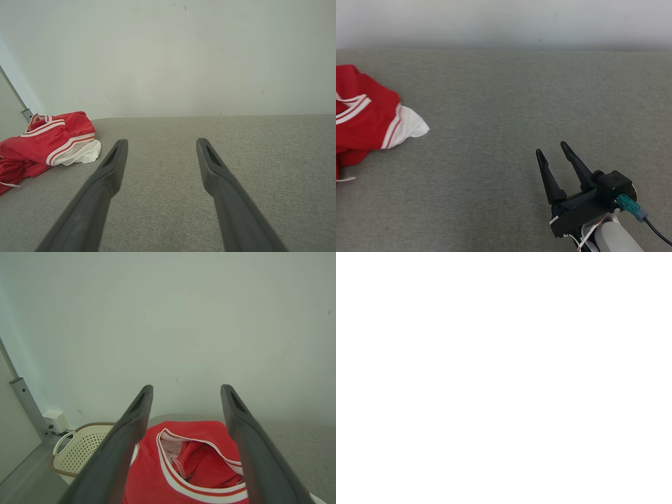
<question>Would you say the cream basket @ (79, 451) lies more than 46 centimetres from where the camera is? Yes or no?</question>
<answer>Yes.</answer>
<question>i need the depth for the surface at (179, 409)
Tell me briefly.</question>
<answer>57.6 centimetres or so.</answer>
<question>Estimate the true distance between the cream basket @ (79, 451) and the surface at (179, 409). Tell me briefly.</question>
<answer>Roughly 44.5 centimetres in a straight line.</answer>
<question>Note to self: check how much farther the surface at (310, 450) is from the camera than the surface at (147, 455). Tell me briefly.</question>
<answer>4.2 centimetres.</answer>
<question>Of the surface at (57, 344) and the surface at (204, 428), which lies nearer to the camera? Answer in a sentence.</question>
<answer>That's the surface at (204, 428).</answer>
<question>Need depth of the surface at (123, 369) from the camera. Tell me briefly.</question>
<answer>About 57.9 centimetres from the camera.</answer>
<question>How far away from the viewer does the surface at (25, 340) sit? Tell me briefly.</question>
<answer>Depth: 66.8 centimetres.</answer>
